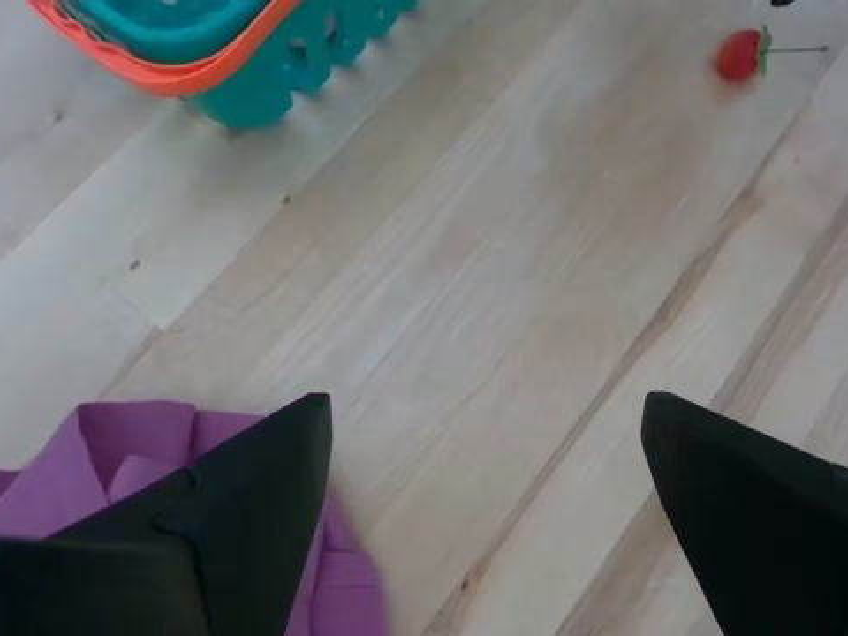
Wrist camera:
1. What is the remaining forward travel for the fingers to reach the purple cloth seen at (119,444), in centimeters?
10cm.
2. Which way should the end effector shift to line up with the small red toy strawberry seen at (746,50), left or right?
Right.
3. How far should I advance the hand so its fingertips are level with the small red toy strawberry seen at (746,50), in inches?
10in.
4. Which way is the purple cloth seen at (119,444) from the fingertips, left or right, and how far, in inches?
Left: 5in.
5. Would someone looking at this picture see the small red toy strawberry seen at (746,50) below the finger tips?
No.
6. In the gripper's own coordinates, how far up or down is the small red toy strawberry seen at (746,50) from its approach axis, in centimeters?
Up: 9cm.
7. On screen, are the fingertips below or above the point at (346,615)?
Above.
